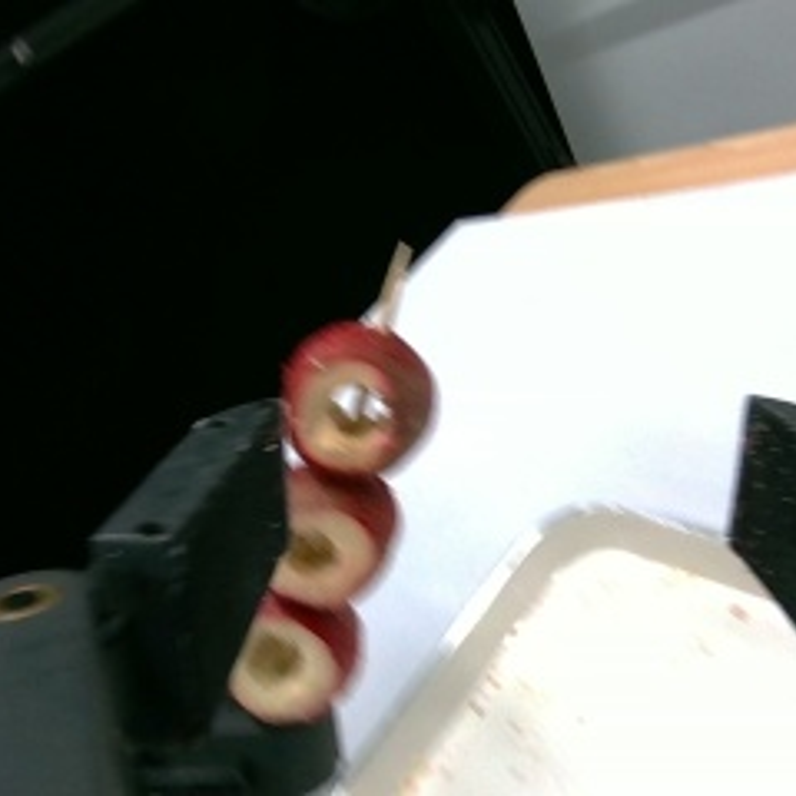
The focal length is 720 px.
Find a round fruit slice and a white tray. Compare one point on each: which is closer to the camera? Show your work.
Round fruit slice: pixel (293, 671), depth ≈ 15.1 cm
White tray: pixel (582, 698), depth ≈ 22.6 cm
Comparison: 15.1 < 22.6
Closer to the camera: round fruit slice
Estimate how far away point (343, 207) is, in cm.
135.7
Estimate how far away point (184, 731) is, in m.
0.071
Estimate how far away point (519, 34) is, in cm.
142.0
